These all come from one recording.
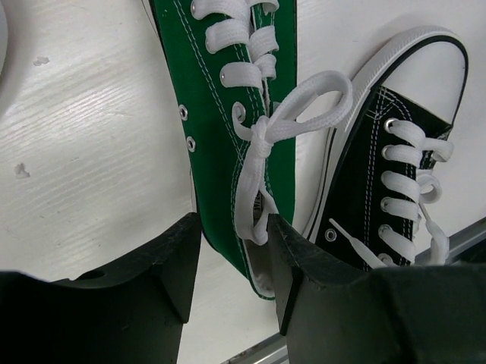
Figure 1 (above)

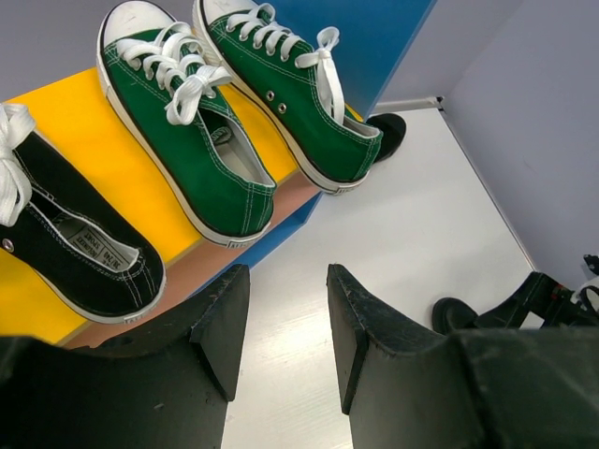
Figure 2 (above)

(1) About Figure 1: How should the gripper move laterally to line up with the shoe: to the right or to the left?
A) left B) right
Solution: B
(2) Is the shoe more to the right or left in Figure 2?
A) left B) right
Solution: A
